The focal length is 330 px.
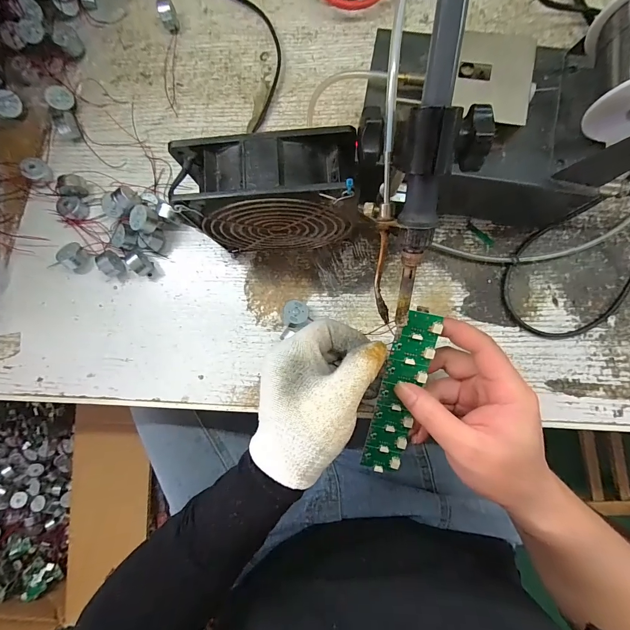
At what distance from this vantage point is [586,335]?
0.29 m

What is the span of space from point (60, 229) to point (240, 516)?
319 millimetres

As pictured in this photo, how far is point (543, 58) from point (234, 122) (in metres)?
0.27

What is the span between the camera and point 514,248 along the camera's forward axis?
302 millimetres

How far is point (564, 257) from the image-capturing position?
299mm

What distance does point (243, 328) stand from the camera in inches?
12.31

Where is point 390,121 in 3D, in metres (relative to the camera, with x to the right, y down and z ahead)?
(0.041, -0.104, 0.176)

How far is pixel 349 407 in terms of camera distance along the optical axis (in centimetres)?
21.0

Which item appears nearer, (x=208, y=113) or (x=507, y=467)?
(x=507, y=467)

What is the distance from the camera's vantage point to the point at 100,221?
32.9 cm

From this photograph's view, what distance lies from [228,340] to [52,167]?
25.7cm

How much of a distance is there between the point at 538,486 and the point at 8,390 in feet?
1.49

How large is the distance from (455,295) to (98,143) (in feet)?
1.28

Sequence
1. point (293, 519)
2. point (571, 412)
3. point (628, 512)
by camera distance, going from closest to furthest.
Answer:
point (571, 412)
point (293, 519)
point (628, 512)

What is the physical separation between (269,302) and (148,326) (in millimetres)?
121

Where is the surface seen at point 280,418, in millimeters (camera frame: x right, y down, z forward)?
(-23, 69, 216)

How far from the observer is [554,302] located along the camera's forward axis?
29.7 cm

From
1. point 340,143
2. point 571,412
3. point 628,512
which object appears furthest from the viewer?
point 628,512

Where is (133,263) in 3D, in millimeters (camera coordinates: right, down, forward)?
(-167, -48, 299)

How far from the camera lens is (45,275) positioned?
1.060ft

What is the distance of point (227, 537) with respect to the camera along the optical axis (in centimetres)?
22.2

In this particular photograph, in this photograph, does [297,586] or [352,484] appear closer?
[297,586]

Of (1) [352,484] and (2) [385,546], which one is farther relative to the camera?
(1) [352,484]
